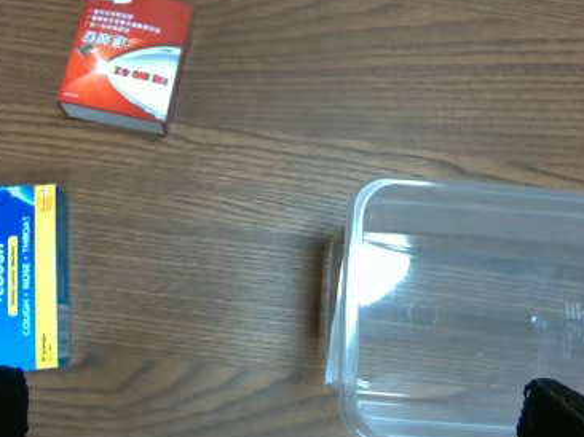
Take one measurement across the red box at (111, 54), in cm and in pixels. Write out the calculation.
True span: about 7.0 cm
Edge pixels: (74, 45), (179, 72)
Span in the image = sqrt((179 - 74)^2 + (72 - 45)^2) = 108 px
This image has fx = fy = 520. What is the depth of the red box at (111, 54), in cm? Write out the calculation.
Depth = focal length * true span / span in the image = 520 * 7.0 / 108 = 33.7 cm
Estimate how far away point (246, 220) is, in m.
0.356
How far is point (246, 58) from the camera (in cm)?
38.1
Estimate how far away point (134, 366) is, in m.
0.330
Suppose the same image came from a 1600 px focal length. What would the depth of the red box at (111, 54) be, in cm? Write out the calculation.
Depth = focal length * true span / span in the image = 1600 * 7.0 / 108 = 103.7 cm
